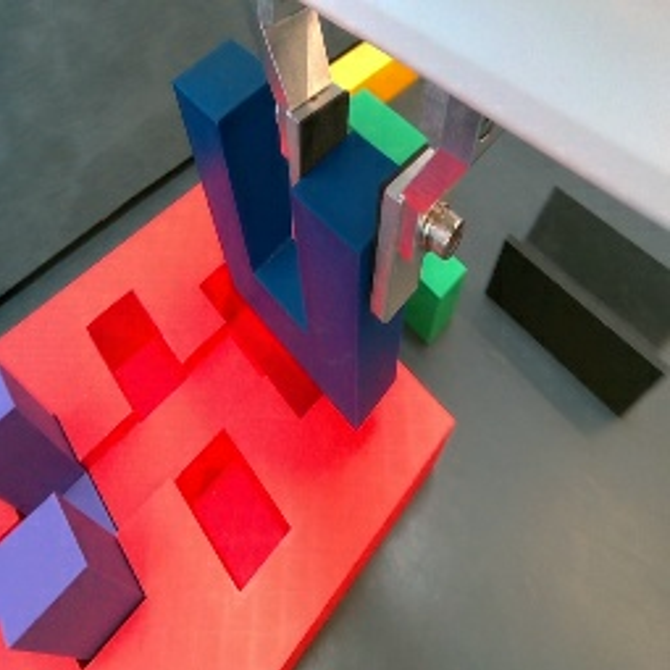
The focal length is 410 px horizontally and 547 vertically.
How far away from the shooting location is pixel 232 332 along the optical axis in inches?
12.13

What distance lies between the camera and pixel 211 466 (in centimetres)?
25.4

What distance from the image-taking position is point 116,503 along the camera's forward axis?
0.225 metres

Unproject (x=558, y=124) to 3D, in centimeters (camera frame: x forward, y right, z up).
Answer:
(6.3, 3.4, 2.4)

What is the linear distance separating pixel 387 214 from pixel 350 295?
0.098 ft

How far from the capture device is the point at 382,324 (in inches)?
6.42

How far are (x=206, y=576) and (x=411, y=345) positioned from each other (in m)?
0.193

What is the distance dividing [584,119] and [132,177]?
397mm

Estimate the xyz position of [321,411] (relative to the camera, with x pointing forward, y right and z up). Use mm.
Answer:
(240, -8, -33)

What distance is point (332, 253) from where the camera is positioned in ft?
0.437

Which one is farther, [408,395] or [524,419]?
[524,419]

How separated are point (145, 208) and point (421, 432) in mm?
301

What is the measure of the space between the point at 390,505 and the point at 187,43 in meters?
0.370

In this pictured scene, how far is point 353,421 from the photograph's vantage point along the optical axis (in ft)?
0.660

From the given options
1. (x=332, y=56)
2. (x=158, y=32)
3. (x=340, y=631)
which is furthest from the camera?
(x=332, y=56)

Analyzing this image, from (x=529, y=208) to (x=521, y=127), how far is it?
1.180 feet

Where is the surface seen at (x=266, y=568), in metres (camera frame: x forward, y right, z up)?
(0.203, -0.034, -0.088)

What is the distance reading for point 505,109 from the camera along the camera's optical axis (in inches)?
2.67

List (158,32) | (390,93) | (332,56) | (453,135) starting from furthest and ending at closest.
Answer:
1. (332,56)
2. (390,93)
3. (158,32)
4. (453,135)

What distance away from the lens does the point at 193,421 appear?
0.246 metres

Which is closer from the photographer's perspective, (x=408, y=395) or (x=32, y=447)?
(x=32, y=447)

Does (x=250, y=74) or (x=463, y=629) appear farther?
(x=463, y=629)

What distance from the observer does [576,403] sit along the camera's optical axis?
0.304 m
